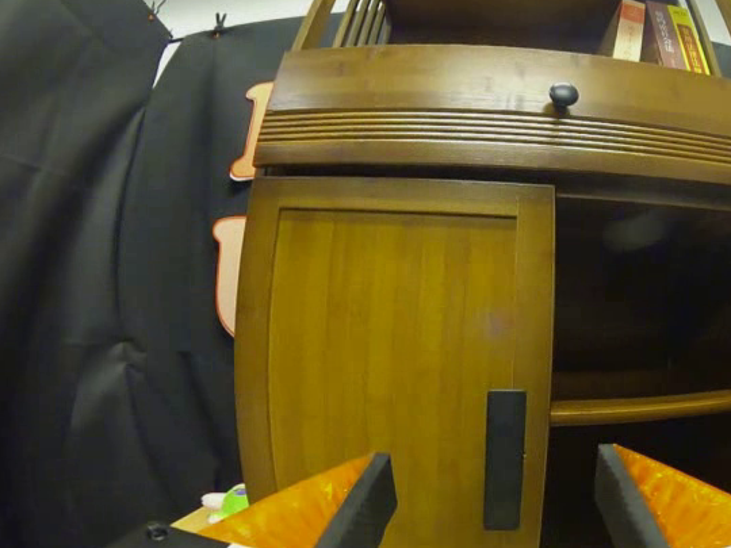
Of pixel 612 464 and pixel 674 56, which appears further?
pixel 674 56

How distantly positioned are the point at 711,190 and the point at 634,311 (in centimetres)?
36.1

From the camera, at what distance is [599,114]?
328 millimetres

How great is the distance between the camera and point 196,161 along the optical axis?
105.8cm

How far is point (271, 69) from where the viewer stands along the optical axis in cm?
104.2

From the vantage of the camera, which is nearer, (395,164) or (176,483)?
(395,164)

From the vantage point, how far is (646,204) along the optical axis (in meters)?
0.333

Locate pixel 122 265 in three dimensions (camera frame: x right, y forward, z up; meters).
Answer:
(-0.606, 0.944, 0.016)

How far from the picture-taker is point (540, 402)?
0.322 meters

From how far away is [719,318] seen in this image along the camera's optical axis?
42.3 centimetres

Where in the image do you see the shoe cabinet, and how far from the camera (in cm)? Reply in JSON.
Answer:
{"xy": [529, 125], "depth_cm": 34.3}

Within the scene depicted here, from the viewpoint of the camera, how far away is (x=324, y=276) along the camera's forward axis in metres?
0.377

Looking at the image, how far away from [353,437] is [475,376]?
0.125 m

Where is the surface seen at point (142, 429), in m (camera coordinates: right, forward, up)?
(-0.580, 0.910, -0.421)

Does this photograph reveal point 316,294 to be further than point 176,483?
No

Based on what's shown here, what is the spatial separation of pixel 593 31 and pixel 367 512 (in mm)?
989

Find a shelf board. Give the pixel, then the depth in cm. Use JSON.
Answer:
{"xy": [672, 406], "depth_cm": 29.9}

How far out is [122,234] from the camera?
952 mm

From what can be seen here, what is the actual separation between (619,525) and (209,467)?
3.898 ft
